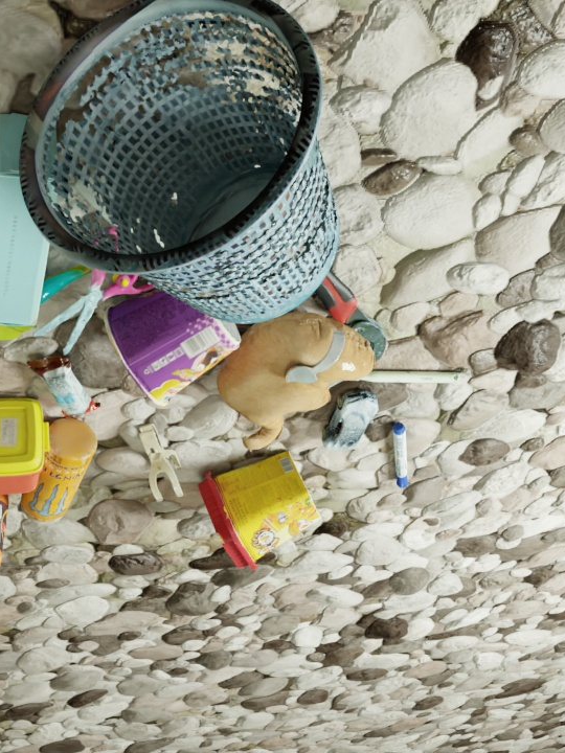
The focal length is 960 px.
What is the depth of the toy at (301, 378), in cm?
103.3
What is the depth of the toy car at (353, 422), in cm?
116.5
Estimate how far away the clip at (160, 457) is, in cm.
115.7
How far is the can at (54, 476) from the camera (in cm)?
111.3
